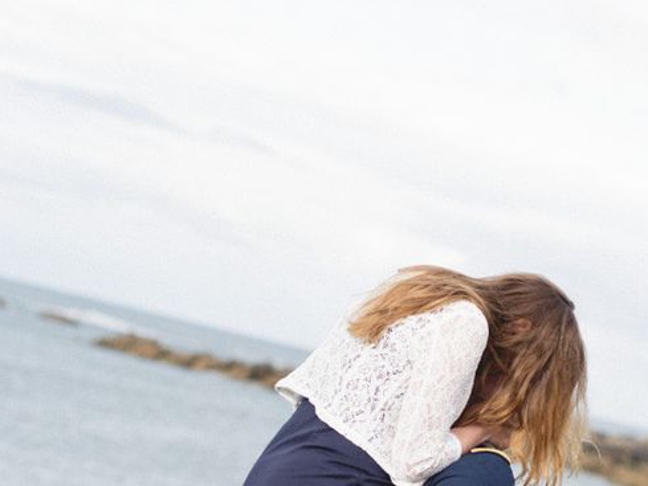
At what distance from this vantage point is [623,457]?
47500mm

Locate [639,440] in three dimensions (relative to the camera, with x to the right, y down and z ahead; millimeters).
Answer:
(12184, 7630, 51237)

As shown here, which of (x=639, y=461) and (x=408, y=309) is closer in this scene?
(x=408, y=309)

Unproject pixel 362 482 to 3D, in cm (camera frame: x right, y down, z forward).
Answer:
(8, 48, 264)

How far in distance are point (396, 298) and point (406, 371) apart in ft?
0.53

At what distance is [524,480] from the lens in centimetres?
291

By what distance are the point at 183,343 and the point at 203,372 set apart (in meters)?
24.4

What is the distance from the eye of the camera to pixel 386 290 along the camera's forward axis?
2.74 m

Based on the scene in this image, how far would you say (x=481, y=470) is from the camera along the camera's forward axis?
2613mm

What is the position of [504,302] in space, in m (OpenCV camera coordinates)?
(0.36, 0.12, 2.68)

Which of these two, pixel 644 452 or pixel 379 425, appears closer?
pixel 379 425

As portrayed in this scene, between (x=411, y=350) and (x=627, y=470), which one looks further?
(x=627, y=470)

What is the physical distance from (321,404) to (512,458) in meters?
0.41

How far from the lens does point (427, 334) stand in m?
2.56

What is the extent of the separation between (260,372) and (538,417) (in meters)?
52.9

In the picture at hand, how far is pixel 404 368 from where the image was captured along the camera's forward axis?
2.59m

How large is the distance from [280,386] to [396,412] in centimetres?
36

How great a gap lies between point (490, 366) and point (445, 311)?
0.73ft

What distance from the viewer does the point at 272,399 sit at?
52.0 metres

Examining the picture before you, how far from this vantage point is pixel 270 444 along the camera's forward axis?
2.78 meters

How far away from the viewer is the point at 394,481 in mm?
2605
